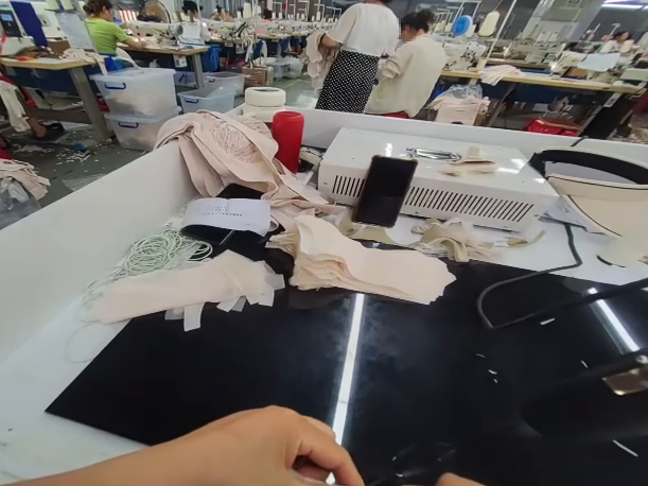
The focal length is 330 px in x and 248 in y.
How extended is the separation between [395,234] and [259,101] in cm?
47.1

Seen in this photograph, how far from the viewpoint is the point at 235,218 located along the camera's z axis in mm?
510

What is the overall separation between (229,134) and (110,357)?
0.46m

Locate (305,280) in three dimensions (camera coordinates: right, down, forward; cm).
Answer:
(-2.6, 6.4, 42.6)

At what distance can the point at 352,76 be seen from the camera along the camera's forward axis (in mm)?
2123

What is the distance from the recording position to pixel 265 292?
417 millimetres

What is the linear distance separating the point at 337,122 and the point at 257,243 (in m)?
0.49

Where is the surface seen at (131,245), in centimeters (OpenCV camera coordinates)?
(-28.8, 0.5, 45.6)

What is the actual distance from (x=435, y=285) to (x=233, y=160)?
1.327ft

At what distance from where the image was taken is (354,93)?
2.23 m

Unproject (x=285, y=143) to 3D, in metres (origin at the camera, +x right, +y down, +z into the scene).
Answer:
(-0.082, -0.271, 0.665)

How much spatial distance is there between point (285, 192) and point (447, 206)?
29.2 centimetres

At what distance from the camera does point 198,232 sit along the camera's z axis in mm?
493

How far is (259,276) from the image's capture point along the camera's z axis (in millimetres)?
426

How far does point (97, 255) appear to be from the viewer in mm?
411

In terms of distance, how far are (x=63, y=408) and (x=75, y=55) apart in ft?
8.57

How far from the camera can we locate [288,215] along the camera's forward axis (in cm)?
54.3

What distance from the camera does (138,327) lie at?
1.144 feet
